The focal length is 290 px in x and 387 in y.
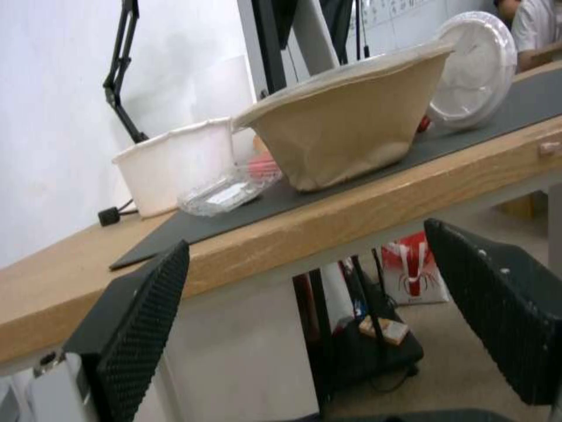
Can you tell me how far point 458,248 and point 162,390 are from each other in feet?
3.115

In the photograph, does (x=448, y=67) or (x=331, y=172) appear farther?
(x=448, y=67)

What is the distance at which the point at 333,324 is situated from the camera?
3.876ft

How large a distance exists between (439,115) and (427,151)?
66mm

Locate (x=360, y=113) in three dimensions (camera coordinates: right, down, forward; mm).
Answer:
(60, -59, 218)

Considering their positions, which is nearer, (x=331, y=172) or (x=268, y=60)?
(x=331, y=172)

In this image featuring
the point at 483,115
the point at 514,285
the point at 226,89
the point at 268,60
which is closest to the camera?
the point at 514,285

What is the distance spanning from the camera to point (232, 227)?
0.774 ft

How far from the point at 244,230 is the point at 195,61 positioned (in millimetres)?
699

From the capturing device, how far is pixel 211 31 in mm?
787

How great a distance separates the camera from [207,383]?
957 millimetres

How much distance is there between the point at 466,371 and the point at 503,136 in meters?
1.053

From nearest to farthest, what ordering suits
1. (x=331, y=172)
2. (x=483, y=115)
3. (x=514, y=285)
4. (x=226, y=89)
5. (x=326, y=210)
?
(x=514, y=285) → (x=326, y=210) → (x=331, y=172) → (x=483, y=115) → (x=226, y=89)

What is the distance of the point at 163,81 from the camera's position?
797 mm

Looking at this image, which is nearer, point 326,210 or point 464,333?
point 326,210

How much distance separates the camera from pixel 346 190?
0.231 metres

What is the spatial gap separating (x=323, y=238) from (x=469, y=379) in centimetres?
110.7

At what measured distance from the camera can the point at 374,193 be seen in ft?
0.665

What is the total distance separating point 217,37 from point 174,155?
0.451 m

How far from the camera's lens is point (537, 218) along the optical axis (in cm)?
180.6

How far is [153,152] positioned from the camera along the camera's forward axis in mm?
444

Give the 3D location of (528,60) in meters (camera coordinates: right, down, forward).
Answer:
(1.435, -0.688, 1.636)

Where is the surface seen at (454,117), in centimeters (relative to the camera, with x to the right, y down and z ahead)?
(18.0, -7.8, 29.4)
